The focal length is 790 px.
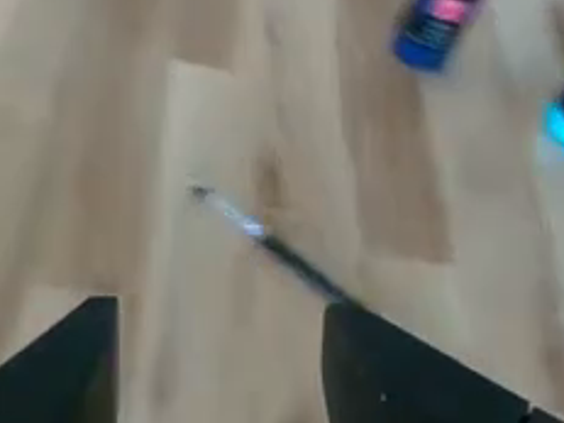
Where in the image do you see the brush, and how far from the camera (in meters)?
(269, 245), 0.341 meters

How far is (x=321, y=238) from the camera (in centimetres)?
35.1

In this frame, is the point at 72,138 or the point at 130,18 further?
the point at 130,18

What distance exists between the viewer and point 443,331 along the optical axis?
33.8 centimetres

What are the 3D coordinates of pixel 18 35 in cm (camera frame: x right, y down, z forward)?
(-13.2, -8.8, 38.0)

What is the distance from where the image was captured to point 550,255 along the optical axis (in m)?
0.381

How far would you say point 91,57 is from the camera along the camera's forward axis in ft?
1.262

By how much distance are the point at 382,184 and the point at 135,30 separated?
0.148 meters

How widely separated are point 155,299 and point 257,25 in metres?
0.187

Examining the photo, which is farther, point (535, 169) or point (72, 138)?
point (535, 169)

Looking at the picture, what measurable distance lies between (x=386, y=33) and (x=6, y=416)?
414 millimetres

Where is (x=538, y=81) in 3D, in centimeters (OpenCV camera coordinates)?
(13.7, -7.1, 46.1)

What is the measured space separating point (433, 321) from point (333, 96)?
0.131 m

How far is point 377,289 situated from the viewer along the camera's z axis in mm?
342

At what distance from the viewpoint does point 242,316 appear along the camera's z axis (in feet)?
1.036

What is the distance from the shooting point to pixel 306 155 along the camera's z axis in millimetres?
380

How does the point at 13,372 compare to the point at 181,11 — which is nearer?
the point at 13,372

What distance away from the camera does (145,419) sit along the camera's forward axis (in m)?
0.278
